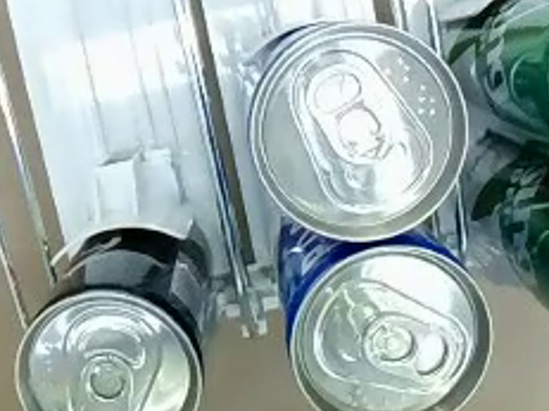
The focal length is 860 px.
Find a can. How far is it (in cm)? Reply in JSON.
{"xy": [388, 321], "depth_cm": 20.9}
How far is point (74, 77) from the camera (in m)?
0.323
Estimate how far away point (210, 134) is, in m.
0.331
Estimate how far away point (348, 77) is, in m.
0.193
